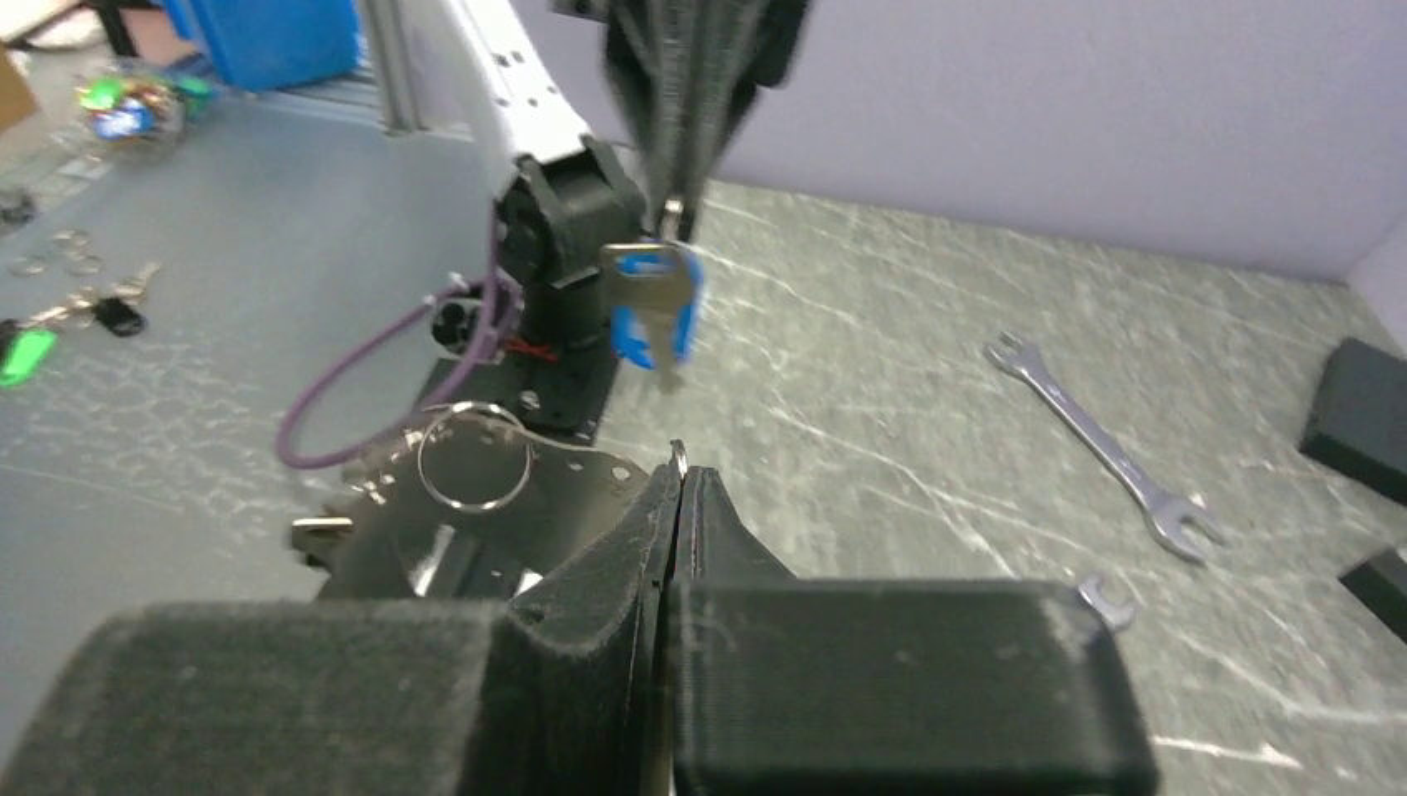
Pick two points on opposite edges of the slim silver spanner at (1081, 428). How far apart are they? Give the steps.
True size: about 19.6 cm
Endpoints: (994, 344), (1184, 527)
Size in pixels = sqrt((1184 - 994)^2 + (527 - 344)^2) = 264 px
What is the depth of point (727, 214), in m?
0.705
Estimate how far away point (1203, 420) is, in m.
0.574
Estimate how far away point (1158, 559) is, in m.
0.477
